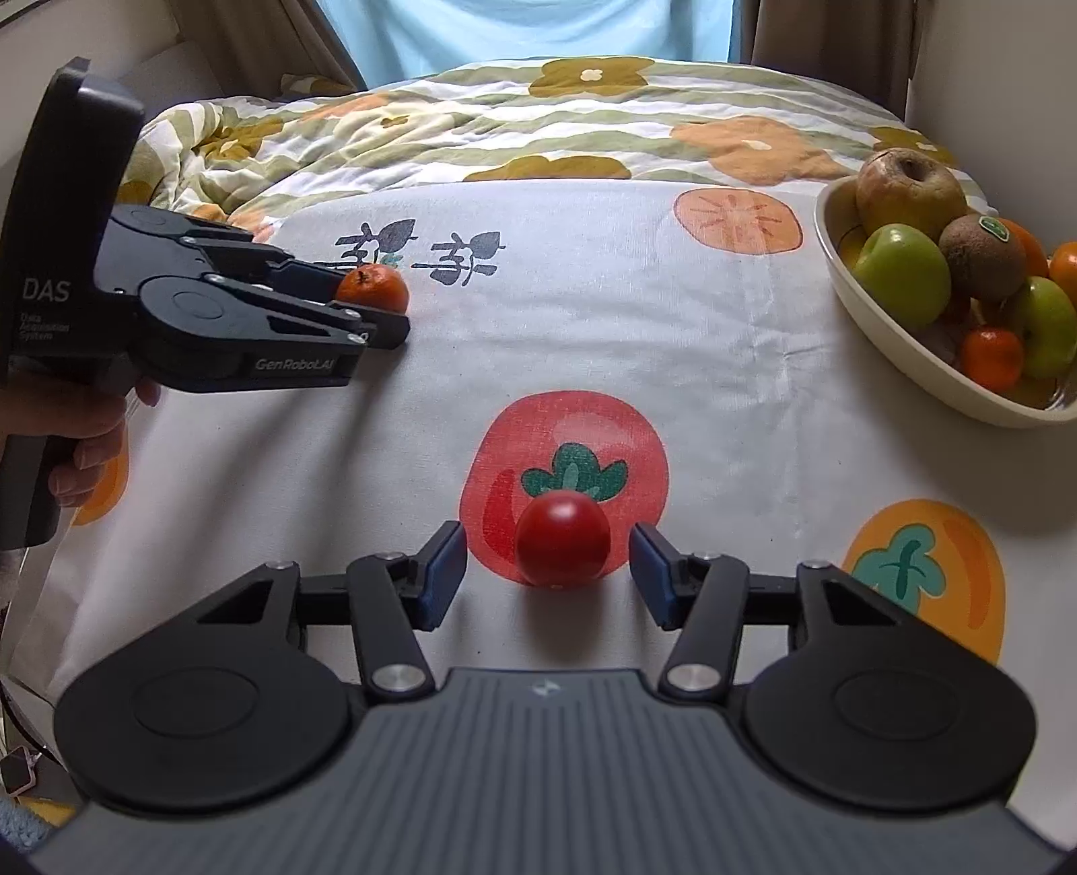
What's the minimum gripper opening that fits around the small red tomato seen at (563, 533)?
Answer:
0.03 meters
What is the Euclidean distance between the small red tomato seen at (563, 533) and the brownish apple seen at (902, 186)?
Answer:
0.25 meters
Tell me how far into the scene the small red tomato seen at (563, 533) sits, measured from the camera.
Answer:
0.15 meters
